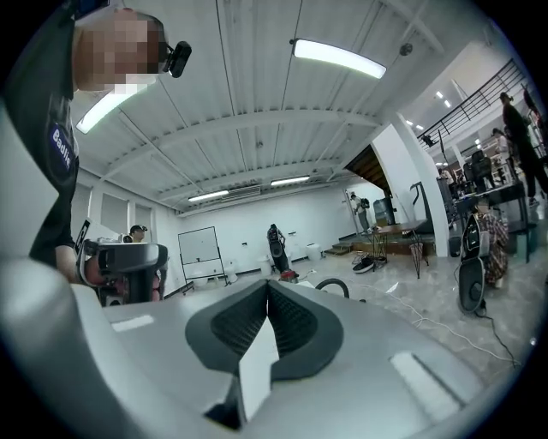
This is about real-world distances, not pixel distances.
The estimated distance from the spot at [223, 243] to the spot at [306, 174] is 384 centimeters.
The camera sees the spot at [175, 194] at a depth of 306 centimeters.
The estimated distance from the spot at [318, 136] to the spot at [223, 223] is 411 centimeters.
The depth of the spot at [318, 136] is 253 centimeters.
